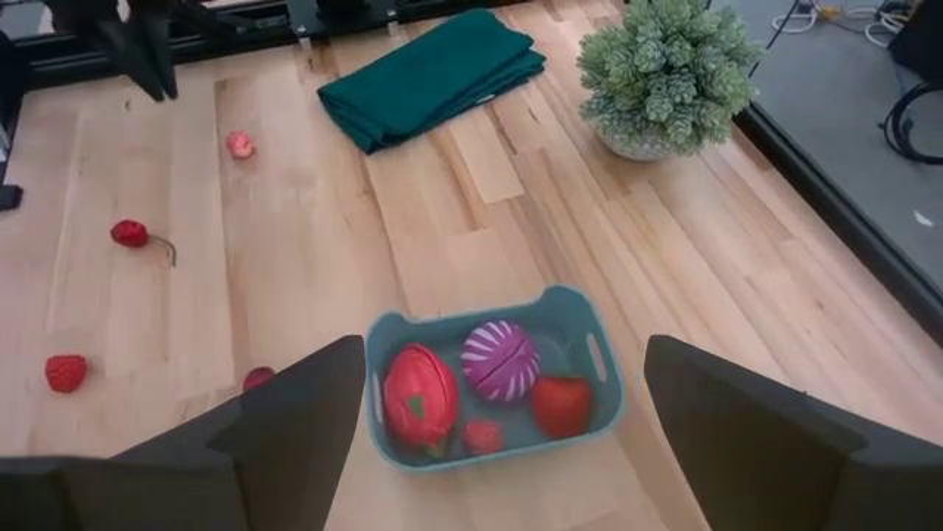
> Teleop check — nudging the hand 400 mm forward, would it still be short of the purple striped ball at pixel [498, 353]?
No
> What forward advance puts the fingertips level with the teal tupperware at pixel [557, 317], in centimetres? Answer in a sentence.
Moving straight along its axis, the tool tip reaches the level of the teal tupperware at pixel [557, 317] after 21.6 cm.
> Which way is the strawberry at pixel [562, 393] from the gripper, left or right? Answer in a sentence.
In this image, the strawberry at pixel [562, 393] sits on the gripper's right.
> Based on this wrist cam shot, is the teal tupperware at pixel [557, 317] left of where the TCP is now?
No
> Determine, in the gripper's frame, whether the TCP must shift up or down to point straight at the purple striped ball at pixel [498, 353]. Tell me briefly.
It's down in the gripper's frame.
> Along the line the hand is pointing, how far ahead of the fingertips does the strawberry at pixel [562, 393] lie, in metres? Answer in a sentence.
Depth-wise, along the approach, the strawberry at pixel [562, 393] lies in front of the fingers by 0.168 m.
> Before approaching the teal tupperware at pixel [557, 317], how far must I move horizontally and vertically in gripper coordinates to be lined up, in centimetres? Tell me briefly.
It's 5.4 cm to the right and 10.0 cm down.
